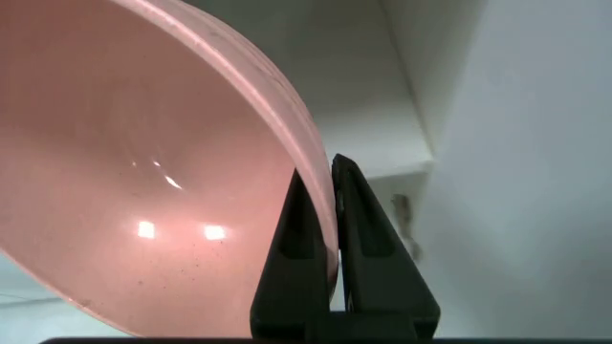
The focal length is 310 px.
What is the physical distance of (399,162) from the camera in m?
0.285

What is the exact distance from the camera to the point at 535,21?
10.9 cm

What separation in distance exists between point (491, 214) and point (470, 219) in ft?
0.105

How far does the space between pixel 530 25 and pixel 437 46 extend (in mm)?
90

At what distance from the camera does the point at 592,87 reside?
0.095 m

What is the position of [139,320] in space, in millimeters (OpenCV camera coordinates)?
(-77, 69, 146)

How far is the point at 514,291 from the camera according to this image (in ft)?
0.585

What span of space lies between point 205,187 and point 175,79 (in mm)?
55

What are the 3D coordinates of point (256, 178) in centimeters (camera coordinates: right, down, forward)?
(-2.1, 0.2, 14.6)

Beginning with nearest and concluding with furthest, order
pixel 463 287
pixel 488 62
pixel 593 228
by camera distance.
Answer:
pixel 593 228 → pixel 488 62 → pixel 463 287

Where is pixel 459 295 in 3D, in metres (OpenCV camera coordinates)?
(0.141, 0.110, 0.276)

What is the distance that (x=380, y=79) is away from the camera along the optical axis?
33.9 centimetres

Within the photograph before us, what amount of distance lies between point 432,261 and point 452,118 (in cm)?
19.0

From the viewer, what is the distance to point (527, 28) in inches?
4.44

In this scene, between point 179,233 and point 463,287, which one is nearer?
point 179,233

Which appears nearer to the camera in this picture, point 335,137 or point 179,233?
point 179,233

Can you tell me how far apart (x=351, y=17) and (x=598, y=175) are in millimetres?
363

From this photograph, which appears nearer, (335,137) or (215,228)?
(215,228)

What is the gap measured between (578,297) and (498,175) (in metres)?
0.062

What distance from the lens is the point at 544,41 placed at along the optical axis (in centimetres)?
10.7

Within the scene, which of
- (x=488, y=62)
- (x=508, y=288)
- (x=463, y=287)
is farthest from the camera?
(x=463, y=287)

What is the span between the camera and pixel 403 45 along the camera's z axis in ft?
0.915

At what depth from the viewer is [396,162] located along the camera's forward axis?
0.286 meters
